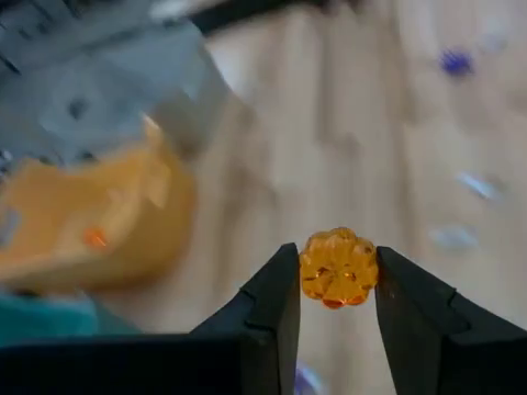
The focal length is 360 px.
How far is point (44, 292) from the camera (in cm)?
35.0
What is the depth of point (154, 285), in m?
0.336
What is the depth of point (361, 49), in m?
0.407
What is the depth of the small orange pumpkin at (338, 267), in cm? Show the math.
True span ≈ 2.2 cm
Opposite edges: (334, 228), (343, 306)
Span in pixels = √((343 − 334)² + (306 − 228)²) = 79 px
Distance = focal length × true span / span in pixels = 360 × 2.2 / 79 = 10.0 cm
